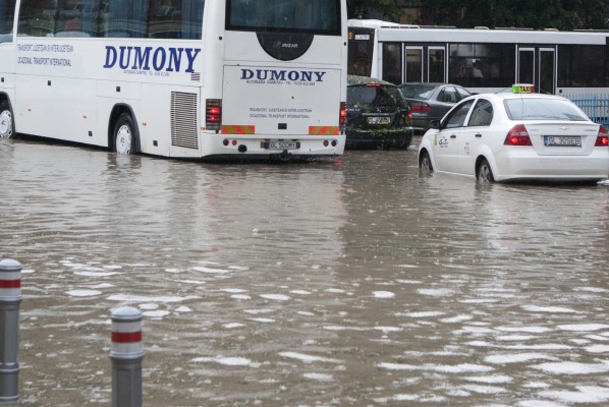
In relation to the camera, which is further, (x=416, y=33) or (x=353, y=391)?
(x=416, y=33)

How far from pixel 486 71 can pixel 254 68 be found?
18.2m

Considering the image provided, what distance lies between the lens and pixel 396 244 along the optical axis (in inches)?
560

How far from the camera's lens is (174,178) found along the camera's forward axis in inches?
868

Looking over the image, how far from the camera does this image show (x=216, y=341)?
9.00m

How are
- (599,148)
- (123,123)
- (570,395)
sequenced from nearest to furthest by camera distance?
(570,395) → (599,148) → (123,123)

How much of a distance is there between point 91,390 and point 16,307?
704 mm

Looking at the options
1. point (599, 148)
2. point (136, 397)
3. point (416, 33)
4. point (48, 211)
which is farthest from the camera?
point (416, 33)

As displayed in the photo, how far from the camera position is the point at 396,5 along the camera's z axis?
4805 cm

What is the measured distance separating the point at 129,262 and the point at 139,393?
7.22 metres

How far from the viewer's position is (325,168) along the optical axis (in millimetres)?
25015

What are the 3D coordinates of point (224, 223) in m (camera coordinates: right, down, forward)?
(-0.85, 0.21, 15.82)

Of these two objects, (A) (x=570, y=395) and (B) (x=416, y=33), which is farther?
(B) (x=416, y=33)

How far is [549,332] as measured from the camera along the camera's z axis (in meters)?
9.51

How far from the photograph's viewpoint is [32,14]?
3055 centimetres

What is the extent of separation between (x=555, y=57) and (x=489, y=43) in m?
2.67

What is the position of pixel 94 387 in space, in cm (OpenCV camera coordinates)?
(-109, 95, 768)

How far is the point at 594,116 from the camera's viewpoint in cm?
4172

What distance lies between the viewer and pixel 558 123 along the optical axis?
21.0 meters

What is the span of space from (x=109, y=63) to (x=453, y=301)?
17.6 m

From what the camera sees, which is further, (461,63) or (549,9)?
(549,9)

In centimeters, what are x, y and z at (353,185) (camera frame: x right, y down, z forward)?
(71, -26, 2146)

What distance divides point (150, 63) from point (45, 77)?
4.75 metres
